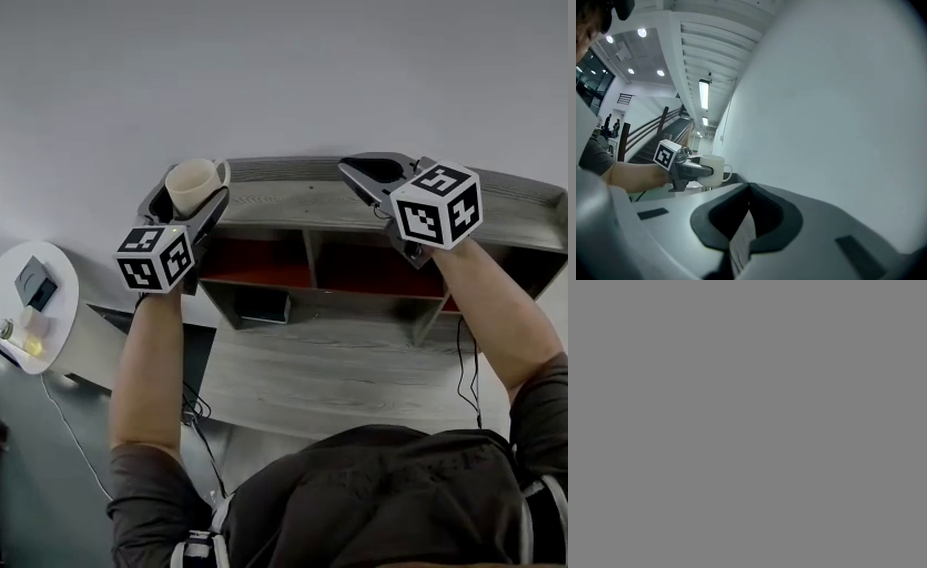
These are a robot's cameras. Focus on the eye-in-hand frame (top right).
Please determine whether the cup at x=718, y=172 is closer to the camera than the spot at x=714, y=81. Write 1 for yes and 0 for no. 1
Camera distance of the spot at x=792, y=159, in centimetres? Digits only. 22.1
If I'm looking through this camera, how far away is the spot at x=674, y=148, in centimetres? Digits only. 21.9
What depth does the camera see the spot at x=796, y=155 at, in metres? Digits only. 0.209
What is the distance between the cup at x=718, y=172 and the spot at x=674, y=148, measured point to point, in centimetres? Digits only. 15.1
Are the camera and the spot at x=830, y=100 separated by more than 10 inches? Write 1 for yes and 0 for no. 0
